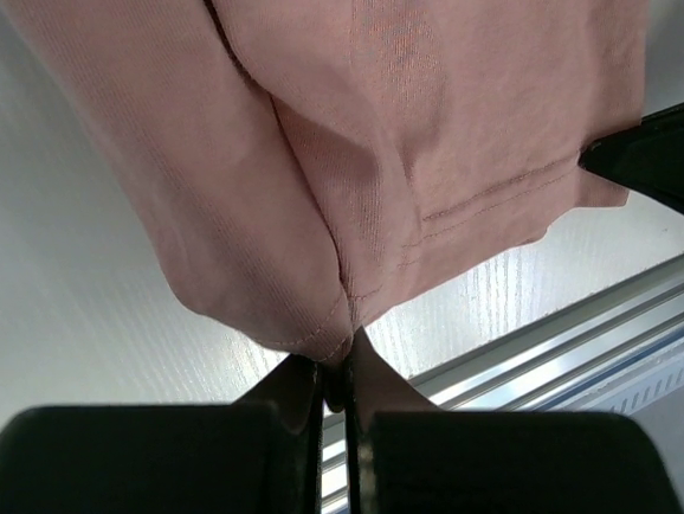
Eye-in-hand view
nearer the camera, point 86,281 or point 456,371: point 86,281
3D dist point 456,384 to the pink t-shirt near 348,156: 17 cm
depth to the pink t-shirt near 348,156: 12 cm
